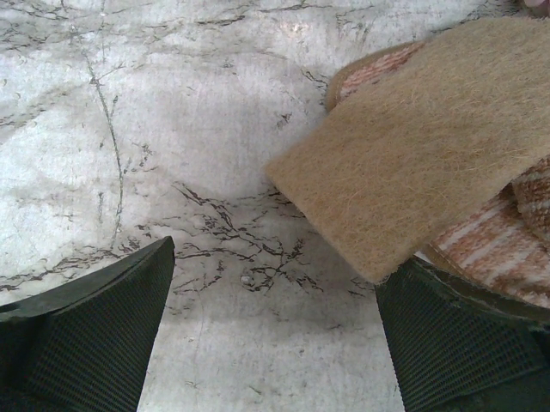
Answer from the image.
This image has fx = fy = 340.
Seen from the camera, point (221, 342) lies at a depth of 6.7 inches.
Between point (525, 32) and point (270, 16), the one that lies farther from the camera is point (270, 16).
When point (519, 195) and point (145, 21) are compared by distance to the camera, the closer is point (519, 195).
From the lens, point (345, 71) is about 8.1 inches away.
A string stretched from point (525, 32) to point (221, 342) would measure 7.9 inches.
